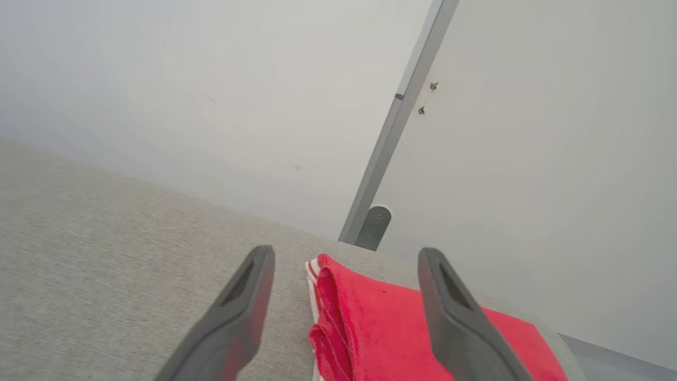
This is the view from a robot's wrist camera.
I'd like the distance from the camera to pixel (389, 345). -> 22.4 cm
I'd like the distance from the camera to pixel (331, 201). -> 57.9 cm
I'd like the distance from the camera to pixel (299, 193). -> 57.4 cm
